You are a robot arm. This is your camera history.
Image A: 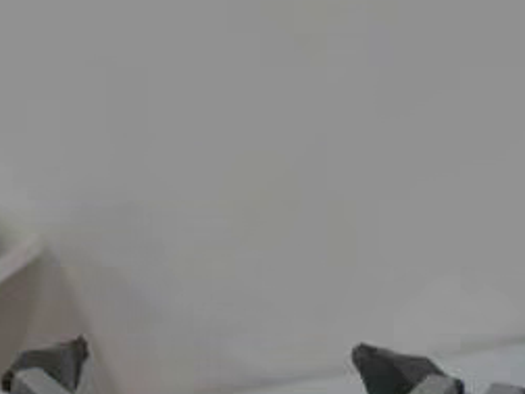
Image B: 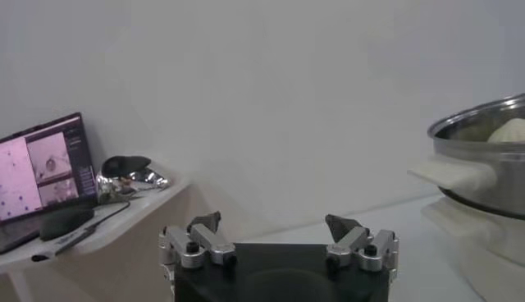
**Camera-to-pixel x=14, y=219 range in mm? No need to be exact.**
817 mm

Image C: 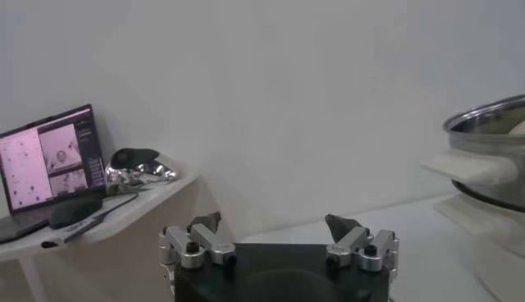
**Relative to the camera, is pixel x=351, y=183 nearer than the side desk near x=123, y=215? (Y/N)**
N

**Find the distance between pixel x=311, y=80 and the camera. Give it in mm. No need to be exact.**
663 mm

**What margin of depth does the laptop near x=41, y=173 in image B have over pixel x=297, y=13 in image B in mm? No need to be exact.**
145 mm

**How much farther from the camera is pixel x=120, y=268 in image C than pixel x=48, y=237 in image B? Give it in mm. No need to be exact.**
349 mm

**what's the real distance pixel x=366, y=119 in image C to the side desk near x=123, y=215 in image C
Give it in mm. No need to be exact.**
559 mm

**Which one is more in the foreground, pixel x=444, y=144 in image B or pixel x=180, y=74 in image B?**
pixel x=444, y=144 in image B

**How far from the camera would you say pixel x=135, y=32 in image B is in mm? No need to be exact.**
720 mm

